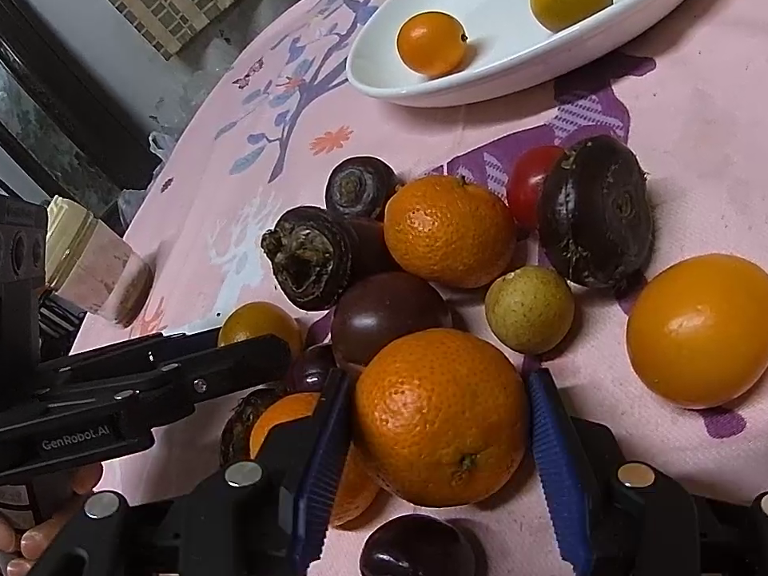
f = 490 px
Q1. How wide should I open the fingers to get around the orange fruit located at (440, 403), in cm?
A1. Just about 4 cm.

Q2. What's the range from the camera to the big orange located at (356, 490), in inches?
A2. It's 5 in away.

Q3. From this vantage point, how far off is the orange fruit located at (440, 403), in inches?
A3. Its depth is about 4 in.

